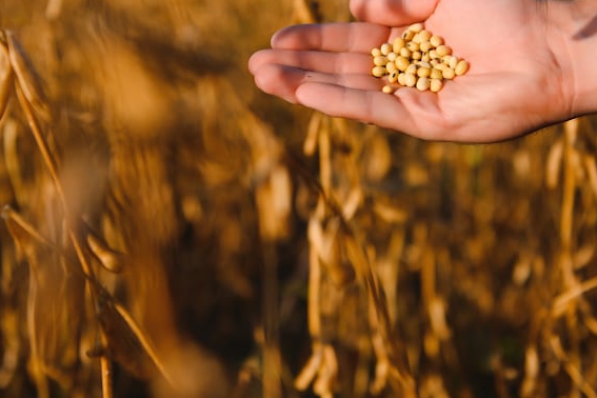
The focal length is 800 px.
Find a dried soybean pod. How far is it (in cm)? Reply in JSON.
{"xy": [26, 76], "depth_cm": 35.0}
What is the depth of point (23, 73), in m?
0.349
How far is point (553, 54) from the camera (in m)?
0.511
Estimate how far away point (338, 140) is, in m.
0.485
